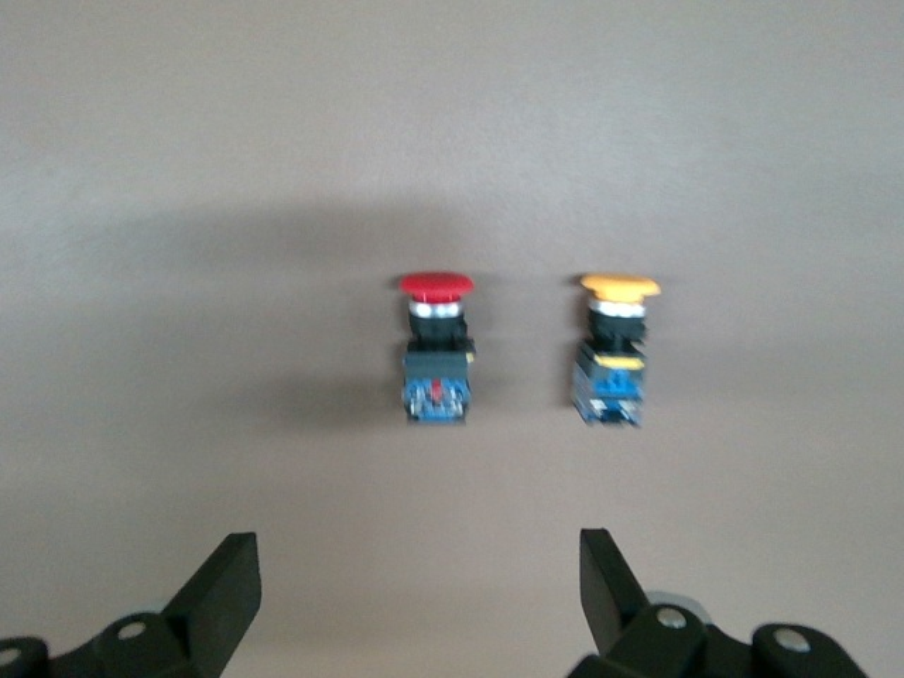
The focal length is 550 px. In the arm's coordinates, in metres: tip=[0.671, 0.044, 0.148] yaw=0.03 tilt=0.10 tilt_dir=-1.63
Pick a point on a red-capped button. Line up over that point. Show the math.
Red-capped button: pixel (435, 346)
Where the gripper would land: (434, 399)
Gap right in the image ≈ 0.002 m
Gap up in the image ≈ 0.028 m
Image right, in the arm's axes = (cos(yaw), sin(yaw)) = (cos(0.03), sin(0.03)) = (1.000, 0.030)
Image up, in the arm's axes = (-sin(yaw), cos(yaw)) = (-0.030, 1.000)
Move = gap right × image right + gap up × image up = 0.002 × (1.000, 0.030) + 0.028 × (-0.030, 1.000) = (0.001, 0.028) m
New position = tip + move = (0.671, 0.044) + (0.001, 0.028) = (0.672, 0.072) m
Length of the move = √(0.001² + 0.028²) = 0.028 m
Lined up already (within 0.02 m)? 0.028 ≥ 0.02, so no
